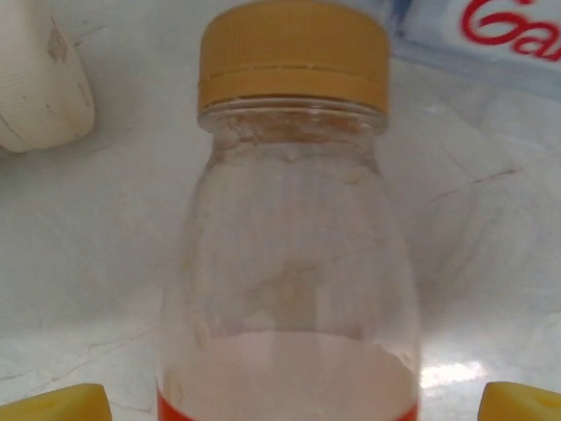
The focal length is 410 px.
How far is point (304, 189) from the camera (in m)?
0.074
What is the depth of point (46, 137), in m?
0.089
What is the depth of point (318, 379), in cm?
6.8
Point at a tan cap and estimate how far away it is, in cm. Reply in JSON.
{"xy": [271, 47], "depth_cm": 7.0}
